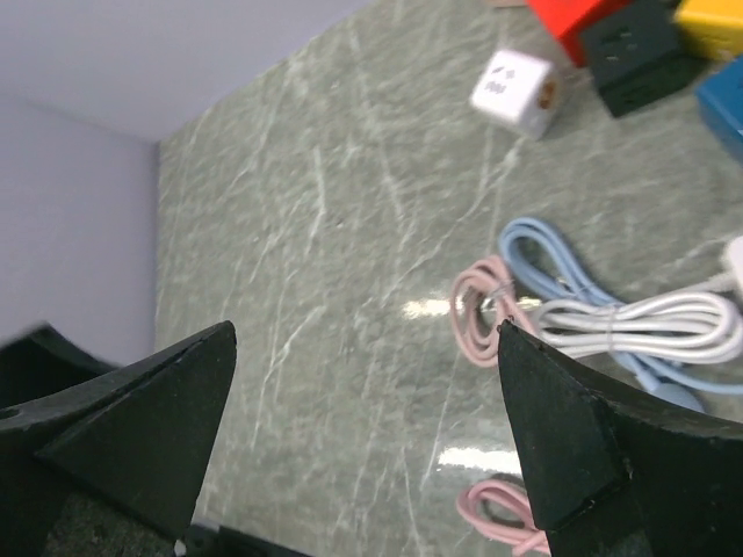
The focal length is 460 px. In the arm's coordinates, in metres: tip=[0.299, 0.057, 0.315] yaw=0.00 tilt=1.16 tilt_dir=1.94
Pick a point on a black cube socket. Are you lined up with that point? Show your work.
Black cube socket: pixel (641, 64)
Spot straight below the gripper: (589, 339)
Offset right in the picture ≈ 0.050 m
Offset up in the picture ≈ 0.199 m
Picture right, in the arm's axes = (cos(yaw), sin(yaw)) = (cos(0.00), sin(0.00)) = (1.000, 0.000)
Picture up, in the arm's axes = (-sin(yaw), cos(yaw)) = (0.000, 1.000)
Move = offset right × picture right + offset up × picture up = 0.050 × (1.000, 0.000) + 0.199 × (0.000, 1.000) = (0.050, 0.199) m
Target = tip + move = (0.299, 0.057) + (0.050, 0.199) = (0.349, 0.256) m
Distance to move = √(0.050² + 0.199²) = 0.205 m
Lined up (within 0.02 m)? 0.205 ≥ 0.02, so no
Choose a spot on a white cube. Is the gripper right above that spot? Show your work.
White cube: pixel (517, 92)
Spot straight below the gripper: (589, 339)
Offset right in the picture ≈ -0.043 m
Offset up in the picture ≈ 0.209 m
Picture right, in the arm's axes = (cos(yaw), sin(yaw)) = (cos(0.00), sin(0.00)) = (1.000, 0.000)
Picture up, in the arm's axes = (-sin(yaw), cos(yaw)) = (0.000, 1.000)
Move = offset right × picture right + offset up × picture up = -0.043 × (1.000, 0.000) + 0.209 × (0.000, 1.000) = (-0.043, 0.209) m
Target = tip + move = (0.299, 0.057) + (-0.043, 0.209) = (0.256, 0.266) m
Distance to move = √((-0.043)² + 0.209²) = 0.213 m
Lined up (within 0.02 m)? 0.213 ≥ 0.02, so no
